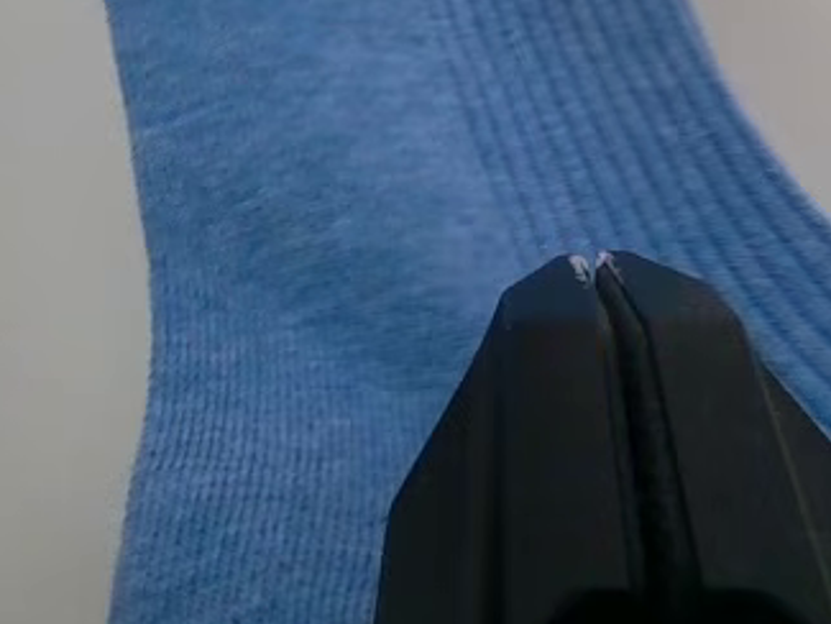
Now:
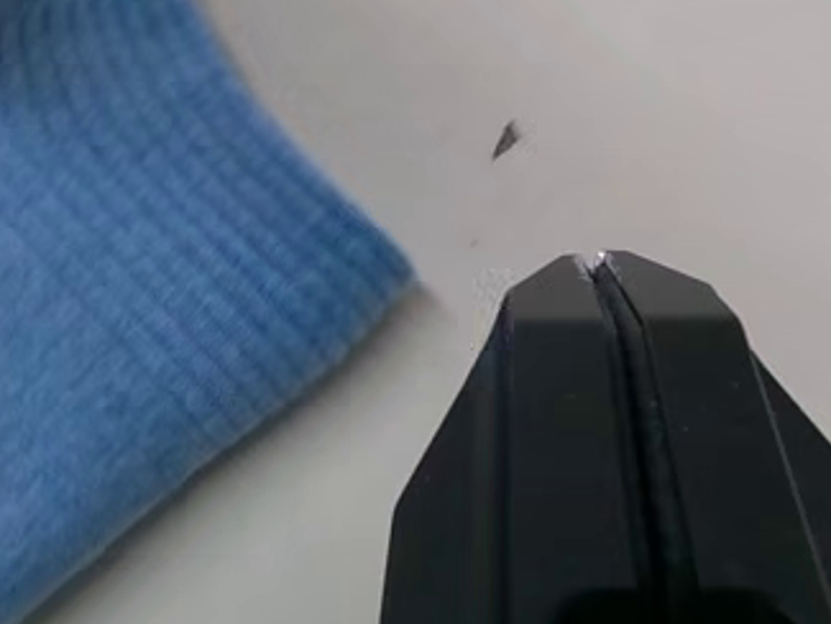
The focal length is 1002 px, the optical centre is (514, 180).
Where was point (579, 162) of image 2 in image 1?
out of view
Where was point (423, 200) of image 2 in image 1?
out of view
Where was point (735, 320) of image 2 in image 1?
on the gripper
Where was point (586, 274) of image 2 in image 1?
on the gripper
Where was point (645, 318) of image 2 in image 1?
on the gripper
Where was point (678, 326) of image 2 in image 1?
on the gripper
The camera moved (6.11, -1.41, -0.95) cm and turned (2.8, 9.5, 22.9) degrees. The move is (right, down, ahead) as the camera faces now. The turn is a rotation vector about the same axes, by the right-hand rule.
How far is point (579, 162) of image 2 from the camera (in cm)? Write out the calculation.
In image 1: out of view, so can't triangulate
Depth by eye ≈ 15.2 cm
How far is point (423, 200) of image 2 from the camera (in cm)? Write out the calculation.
In image 1: out of view, so can't triangulate
Depth by eye ≈ 14.8 cm
